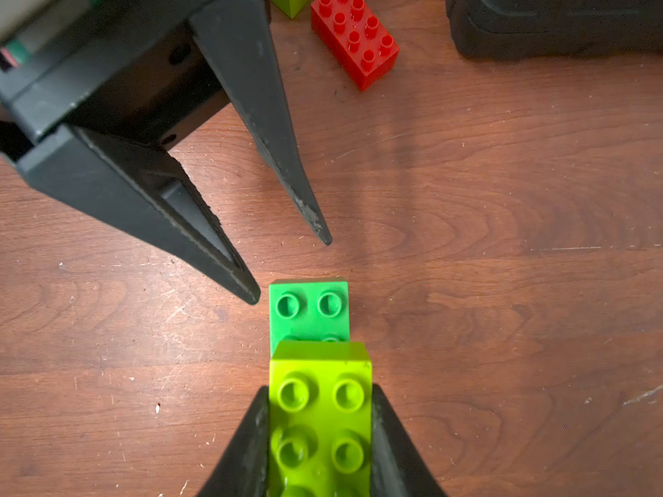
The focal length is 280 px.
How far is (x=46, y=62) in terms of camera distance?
0.214 ft

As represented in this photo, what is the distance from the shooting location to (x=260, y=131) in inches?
3.33

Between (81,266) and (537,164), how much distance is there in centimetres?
34.7

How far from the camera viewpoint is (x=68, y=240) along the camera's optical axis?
0.199 meters

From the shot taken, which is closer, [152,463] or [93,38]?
[93,38]

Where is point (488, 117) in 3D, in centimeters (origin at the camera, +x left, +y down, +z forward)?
(-11.8, -9.2, 21.3)

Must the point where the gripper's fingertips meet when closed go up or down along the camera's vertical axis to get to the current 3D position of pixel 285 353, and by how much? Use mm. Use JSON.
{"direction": "up", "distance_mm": 18}

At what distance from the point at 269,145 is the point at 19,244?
0.240m

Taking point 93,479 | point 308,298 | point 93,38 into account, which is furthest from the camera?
point 93,479

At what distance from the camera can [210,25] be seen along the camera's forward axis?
0.234 feet

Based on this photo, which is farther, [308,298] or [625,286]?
[625,286]

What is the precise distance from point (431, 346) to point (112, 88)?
0.218 meters

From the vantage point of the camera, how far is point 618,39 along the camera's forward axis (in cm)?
18.3

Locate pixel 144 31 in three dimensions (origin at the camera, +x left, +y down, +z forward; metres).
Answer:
(0.047, -0.051, 0.068)

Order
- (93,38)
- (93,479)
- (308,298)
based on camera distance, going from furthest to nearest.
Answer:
(93,479), (308,298), (93,38)

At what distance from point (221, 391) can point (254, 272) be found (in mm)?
84

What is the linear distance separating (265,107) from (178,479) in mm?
246

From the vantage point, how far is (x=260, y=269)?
0.668ft

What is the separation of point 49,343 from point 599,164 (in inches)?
16.80

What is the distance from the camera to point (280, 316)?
10.5 centimetres

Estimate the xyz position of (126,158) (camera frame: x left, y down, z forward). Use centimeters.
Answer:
(6.4, -2.6, 8.4)

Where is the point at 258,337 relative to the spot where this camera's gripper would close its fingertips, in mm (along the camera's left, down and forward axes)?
(51, 11, 107)

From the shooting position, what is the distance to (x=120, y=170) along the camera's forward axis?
0.253 ft

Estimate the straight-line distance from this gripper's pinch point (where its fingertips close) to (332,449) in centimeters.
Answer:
1.6

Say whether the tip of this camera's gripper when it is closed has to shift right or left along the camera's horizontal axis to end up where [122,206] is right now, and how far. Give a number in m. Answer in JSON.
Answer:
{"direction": "left", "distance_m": 0.059}

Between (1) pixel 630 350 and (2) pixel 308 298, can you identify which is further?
(1) pixel 630 350

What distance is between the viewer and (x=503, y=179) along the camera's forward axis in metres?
0.213
